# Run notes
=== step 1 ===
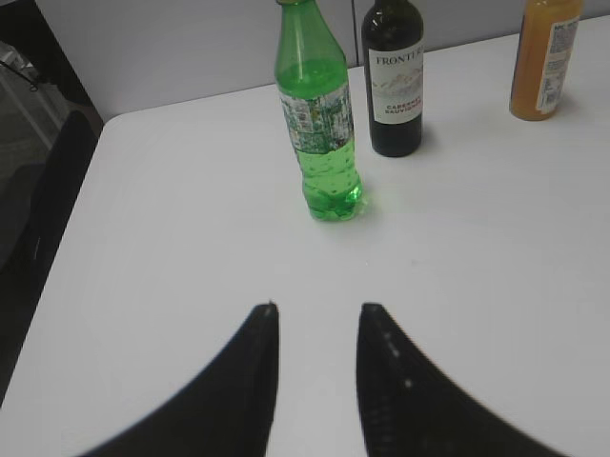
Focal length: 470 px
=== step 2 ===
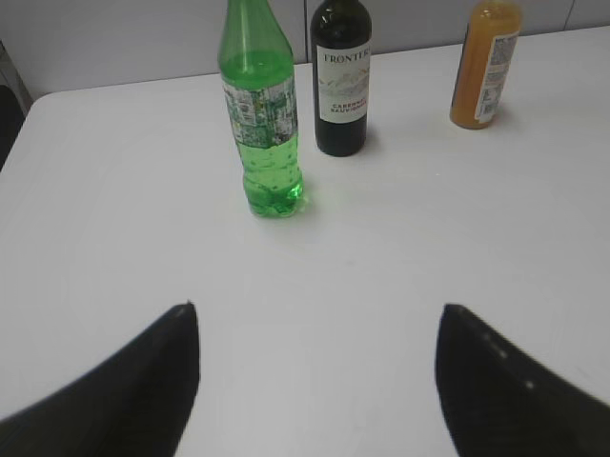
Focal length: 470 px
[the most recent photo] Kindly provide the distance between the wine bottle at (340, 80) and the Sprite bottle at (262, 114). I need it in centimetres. 12.1 cm.
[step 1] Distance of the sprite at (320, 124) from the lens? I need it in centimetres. 40.5 cm.
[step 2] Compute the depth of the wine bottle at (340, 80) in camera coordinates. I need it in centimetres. 47.5 cm.
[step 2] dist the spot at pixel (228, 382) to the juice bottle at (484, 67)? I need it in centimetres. 43.0 cm.
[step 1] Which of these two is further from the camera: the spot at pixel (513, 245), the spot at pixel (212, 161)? The spot at pixel (212, 161).
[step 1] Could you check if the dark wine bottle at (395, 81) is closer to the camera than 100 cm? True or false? True.
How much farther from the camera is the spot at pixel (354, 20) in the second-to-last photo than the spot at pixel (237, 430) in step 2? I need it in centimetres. 33.6 cm.
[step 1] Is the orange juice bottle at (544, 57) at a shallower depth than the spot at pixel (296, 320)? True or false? False.
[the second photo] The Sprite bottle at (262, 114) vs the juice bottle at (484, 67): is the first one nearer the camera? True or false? True.
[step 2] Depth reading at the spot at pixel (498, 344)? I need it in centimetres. 9.6 cm.
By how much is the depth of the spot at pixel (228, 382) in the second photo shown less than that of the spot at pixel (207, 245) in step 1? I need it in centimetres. 13.5 cm.
